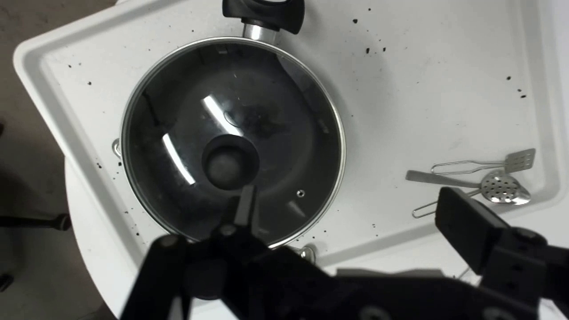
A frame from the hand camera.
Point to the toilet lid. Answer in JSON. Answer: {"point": null}
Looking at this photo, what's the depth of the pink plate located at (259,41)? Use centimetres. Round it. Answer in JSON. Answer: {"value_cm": null}
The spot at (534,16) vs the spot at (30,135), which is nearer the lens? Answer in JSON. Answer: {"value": "spot at (534,16)"}
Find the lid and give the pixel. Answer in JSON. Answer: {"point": [285, 129]}
